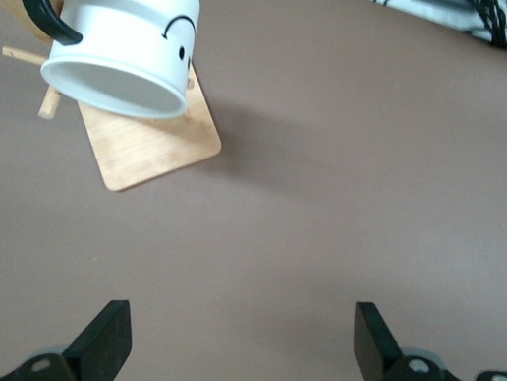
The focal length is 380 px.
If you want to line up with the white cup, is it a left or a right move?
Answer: left
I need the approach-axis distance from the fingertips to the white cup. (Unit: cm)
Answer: 7.7 cm
